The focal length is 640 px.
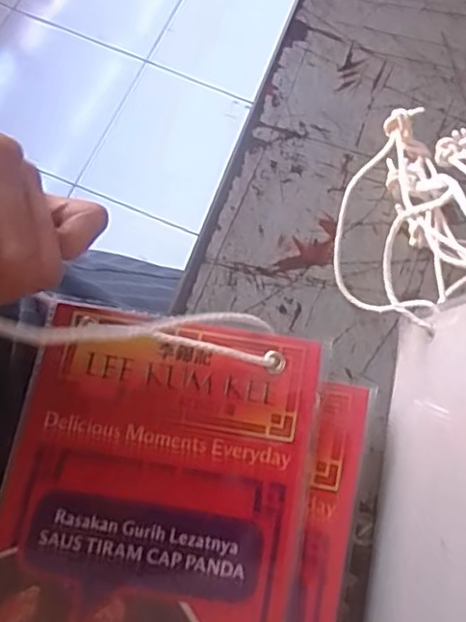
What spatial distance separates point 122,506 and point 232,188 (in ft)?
0.451

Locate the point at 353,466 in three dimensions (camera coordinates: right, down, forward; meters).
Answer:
(0.046, 0.057, 0.244)

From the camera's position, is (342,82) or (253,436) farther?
(342,82)

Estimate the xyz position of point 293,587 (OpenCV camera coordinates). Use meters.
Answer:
(0.022, 0.096, 0.235)

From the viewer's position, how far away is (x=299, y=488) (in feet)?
0.789

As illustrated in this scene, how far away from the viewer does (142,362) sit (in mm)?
253

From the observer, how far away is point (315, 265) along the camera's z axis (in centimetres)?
27.6

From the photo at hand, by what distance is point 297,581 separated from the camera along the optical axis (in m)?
0.236

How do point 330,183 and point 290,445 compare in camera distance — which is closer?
point 290,445

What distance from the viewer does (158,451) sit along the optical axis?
0.246 metres

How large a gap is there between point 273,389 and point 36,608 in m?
0.109

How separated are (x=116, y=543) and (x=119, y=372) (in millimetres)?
60

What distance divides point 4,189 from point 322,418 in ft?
0.451

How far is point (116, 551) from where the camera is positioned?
0.240 meters

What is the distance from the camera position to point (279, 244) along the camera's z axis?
0.279 meters

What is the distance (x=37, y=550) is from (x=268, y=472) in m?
0.085

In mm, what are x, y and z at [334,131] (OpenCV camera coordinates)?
(48, -85, 290)

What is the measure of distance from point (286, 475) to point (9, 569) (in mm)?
101

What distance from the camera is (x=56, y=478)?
246 millimetres

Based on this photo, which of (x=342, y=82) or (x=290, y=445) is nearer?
(x=290, y=445)

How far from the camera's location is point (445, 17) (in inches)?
11.97
